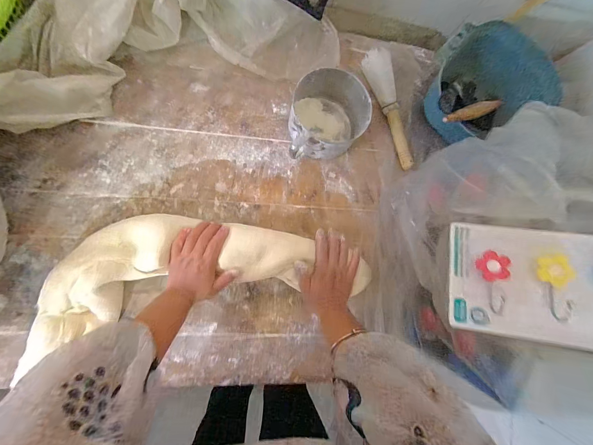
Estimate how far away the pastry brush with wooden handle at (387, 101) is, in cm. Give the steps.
Opposite edges: (376, 48), (402, 169)
Actual size ≈ 26.4 cm
Apparent size = √((402 − 376)² + (169 − 48)²) = 124 px
Focal length ≈ 270 px
Distance from the camera = focal length × actual size ÷ apparent size = 270 × 26.4 ÷ 124 = 57.5 cm
